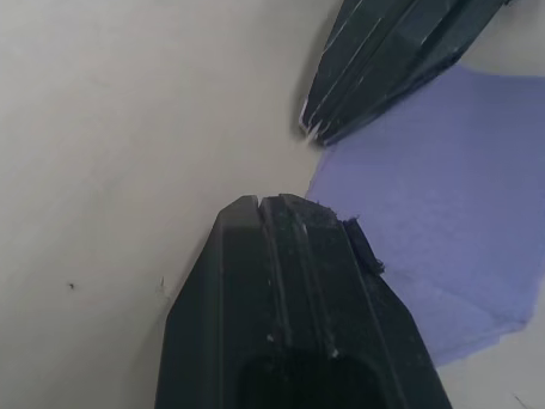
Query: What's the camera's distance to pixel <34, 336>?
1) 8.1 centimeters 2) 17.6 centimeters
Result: 1
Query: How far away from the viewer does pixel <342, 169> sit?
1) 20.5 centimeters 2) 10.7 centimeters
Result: 2
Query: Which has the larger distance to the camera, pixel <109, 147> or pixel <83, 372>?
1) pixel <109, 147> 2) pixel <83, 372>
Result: 1
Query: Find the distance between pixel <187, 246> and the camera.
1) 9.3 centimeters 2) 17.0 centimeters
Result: 1
